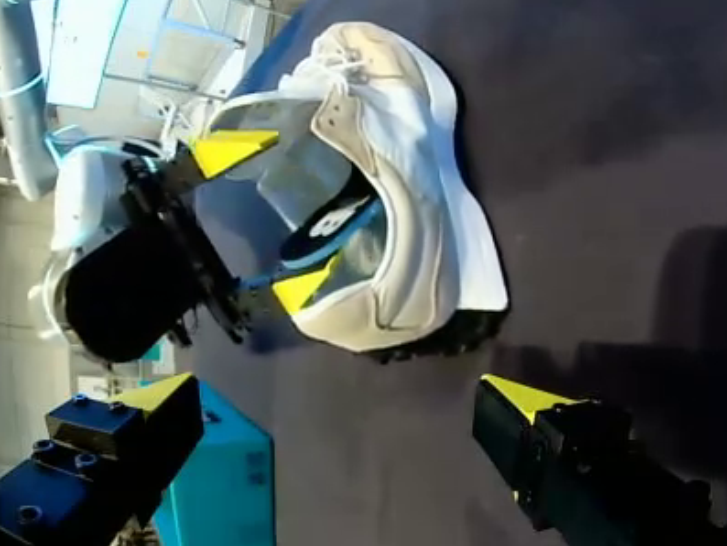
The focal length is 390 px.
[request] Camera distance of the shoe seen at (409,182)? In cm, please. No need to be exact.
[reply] 20
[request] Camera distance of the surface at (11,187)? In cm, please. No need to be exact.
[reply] 458
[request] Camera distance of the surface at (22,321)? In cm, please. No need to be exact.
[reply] 469
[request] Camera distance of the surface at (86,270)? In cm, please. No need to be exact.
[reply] 18
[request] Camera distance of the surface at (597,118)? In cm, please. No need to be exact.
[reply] 18
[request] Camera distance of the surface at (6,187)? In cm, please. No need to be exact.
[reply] 452
